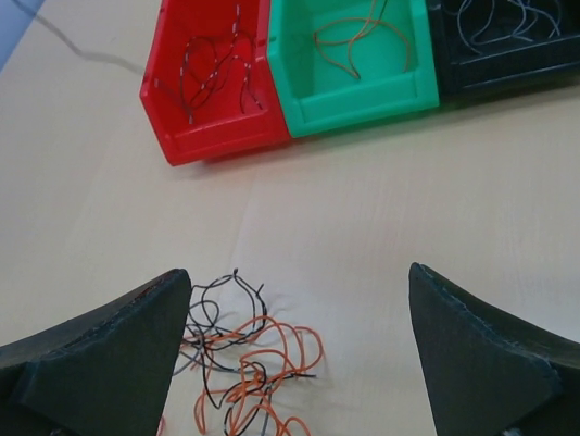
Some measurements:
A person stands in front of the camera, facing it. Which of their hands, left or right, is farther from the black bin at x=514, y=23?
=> Right.
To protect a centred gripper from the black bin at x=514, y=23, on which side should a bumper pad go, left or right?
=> Right.
